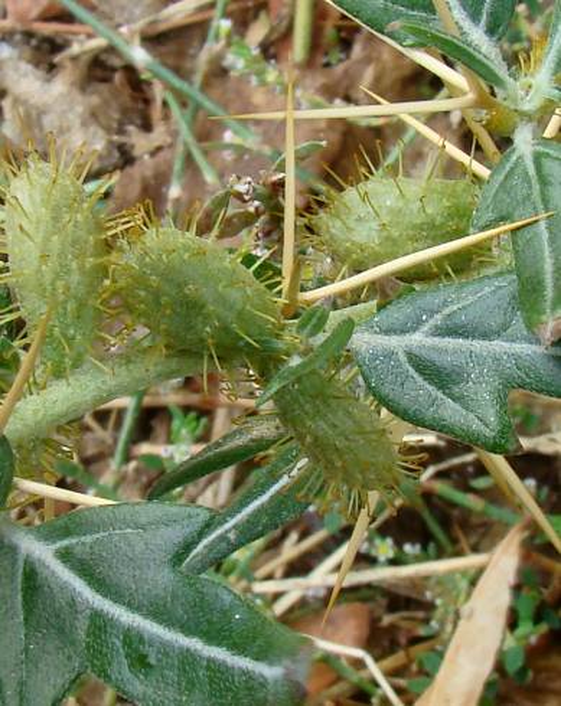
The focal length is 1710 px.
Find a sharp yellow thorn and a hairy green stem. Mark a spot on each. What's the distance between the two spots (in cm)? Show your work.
Sharp yellow thorn: pixel (369, 108), depth ≈ 9.7 cm
Hairy green stem: pixel (93, 391), depth ≈ 9.7 cm
Gap across the image ≈ 2.2 cm
Depth gap = 9.7 − 9.7 = 0.0 cm
Straight-line distance = √(gap across the image² + depth gap²) = √(2.2² + 0.0²) = 2.2 cm
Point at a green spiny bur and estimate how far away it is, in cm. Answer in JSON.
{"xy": [55, 260], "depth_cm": 9.4}
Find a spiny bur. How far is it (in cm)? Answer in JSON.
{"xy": [397, 222], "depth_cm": 10.6}
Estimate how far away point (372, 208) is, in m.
0.106
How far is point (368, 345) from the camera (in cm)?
9.9
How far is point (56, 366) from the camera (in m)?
0.096
